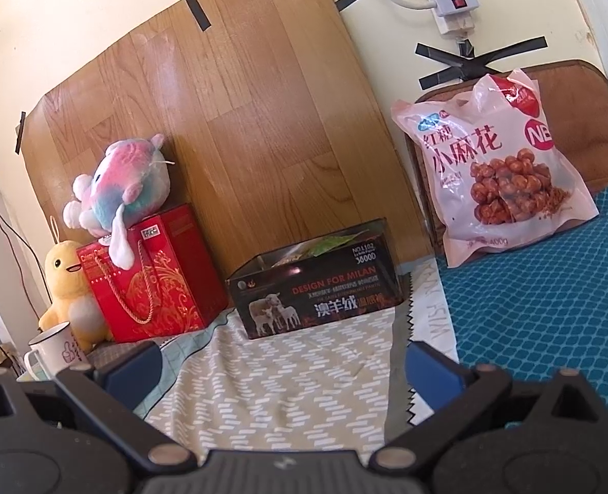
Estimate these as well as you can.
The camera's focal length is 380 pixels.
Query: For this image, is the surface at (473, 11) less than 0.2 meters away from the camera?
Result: No.
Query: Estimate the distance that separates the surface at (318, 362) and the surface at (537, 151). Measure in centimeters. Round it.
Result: 35 centimeters.
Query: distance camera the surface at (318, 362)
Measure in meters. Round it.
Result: 0.36 meters.
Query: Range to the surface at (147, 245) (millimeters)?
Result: 570 millimeters.
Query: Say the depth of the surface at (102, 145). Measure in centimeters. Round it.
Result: 66 centimeters.
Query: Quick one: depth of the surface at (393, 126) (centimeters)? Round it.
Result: 55 centimeters.
